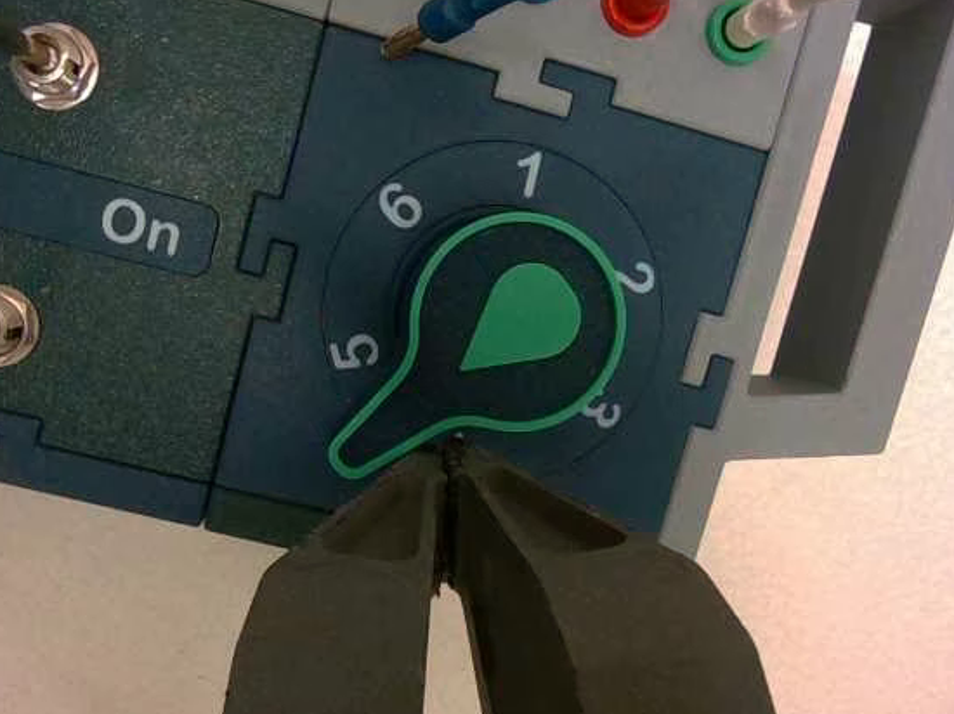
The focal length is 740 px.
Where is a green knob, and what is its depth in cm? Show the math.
Pixel: (524, 330)
Edges: (408, 324), (577, 413)
Span in pixels = sqrt((577 - 408)^2 + (413 - 324)^2) = 191 px
Real span ≈ 3.7 cm
Depth = focal length * real span / span in pixels = 740 * 3.7 / 191 = 14.3 cm
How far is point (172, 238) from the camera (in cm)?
15.4
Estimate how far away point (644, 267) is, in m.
0.162
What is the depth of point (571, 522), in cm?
9.7
